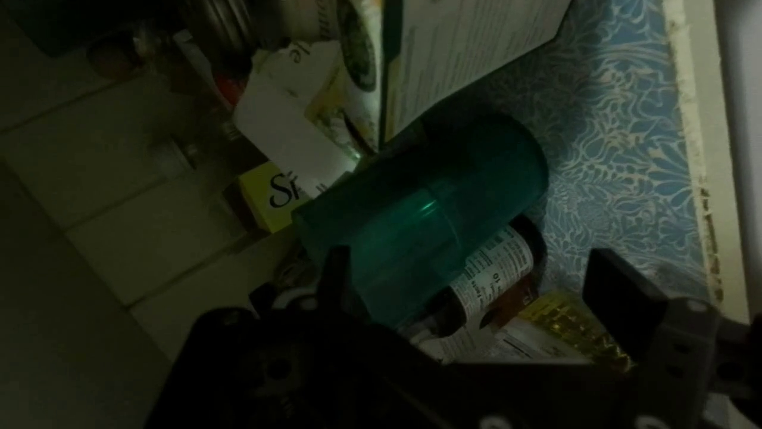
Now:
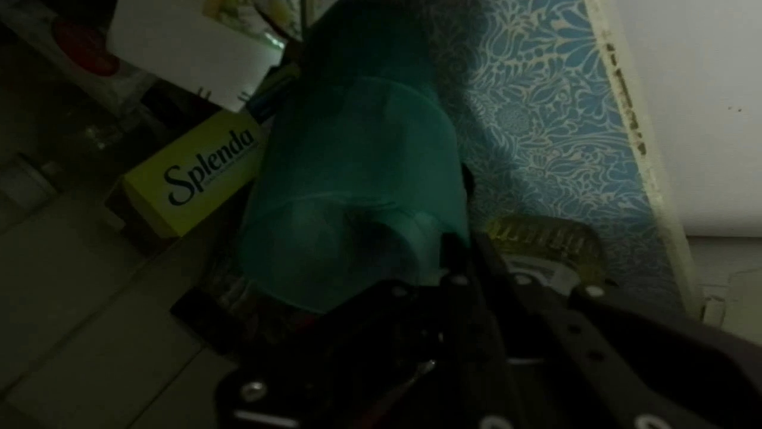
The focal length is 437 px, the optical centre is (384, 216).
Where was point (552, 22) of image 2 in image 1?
[649, 149]
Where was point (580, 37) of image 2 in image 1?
[675, 172]
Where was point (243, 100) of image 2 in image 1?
[320, 190]
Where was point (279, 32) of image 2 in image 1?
[361, 143]
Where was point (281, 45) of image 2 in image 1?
[358, 156]
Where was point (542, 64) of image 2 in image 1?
[631, 180]
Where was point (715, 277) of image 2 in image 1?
out of view
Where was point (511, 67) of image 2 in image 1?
[600, 171]
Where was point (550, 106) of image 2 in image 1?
[632, 219]
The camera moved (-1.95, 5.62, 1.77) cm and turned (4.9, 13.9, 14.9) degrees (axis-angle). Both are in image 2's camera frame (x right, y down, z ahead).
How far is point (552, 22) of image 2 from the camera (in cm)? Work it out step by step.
In image 1: (649, 149)
Lens distortion: small
Without the rotation = (649, 149) rotated by (-4.9, -13.9, -14.9) degrees = (501, 146)
Disparity in y = 146 - 22 = 124 px
Pixels from centre = 146 - 216 = -70 px
Depth = (focal length · move down - pixels from centre · move ahead) / disparity = (437 · 5.62 - (-70) · 1.77) / 124 = (2455.94 - (-123.9)) / 124 = 2579.84 / 124 = 20.8 cm
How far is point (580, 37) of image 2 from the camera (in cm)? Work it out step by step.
In image 1: (675, 172)
Lens distortion: small
Without the rotation = (675, 172) rotated by (-4.9, -13.9, -14.9) degrees = (527, 160)
Disparity in y = 160 - 37 = 123 px
Pixels from centre = 160 - 216 = -56 px
Depth = (focal length · move down - pixels from centre · move ahead) / disparity = (437 · 5.62 - (-56) · 1.77) / 123 = (2455.94 - (-99.12)) / 123 = 2555.06 / 123 = 20.8 cm
